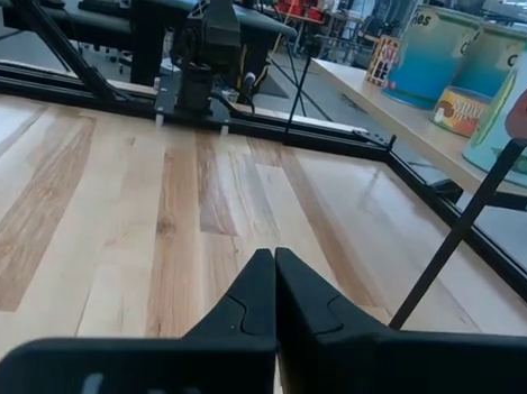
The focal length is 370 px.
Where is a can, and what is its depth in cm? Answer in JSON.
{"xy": [442, 31], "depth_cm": 38.4}
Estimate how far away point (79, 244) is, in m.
0.32
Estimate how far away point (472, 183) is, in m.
0.25
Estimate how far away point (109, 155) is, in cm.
46.3
